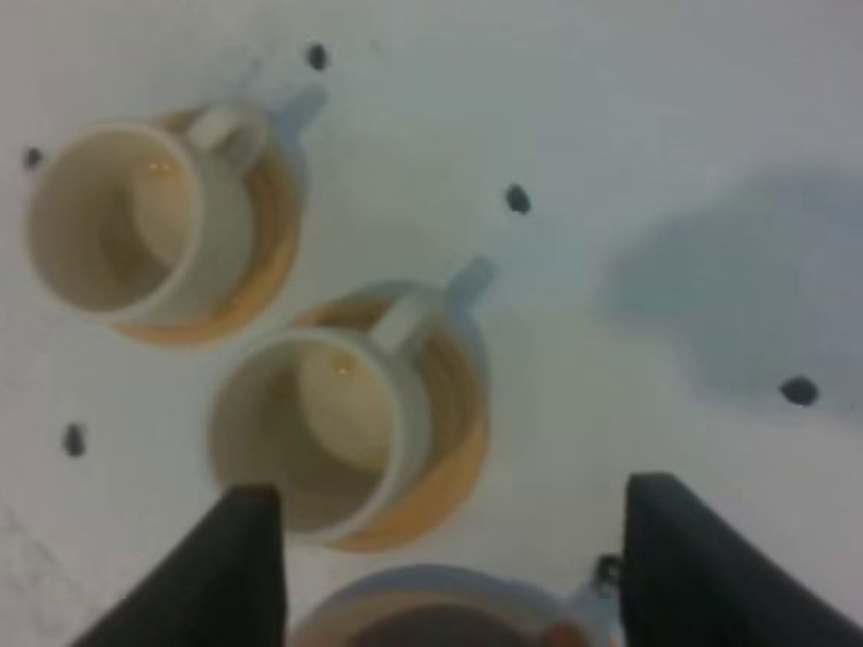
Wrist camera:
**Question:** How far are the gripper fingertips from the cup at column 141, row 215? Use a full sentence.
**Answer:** Measured from the fingertips, the cup at column 141, row 215 is 192 mm away.

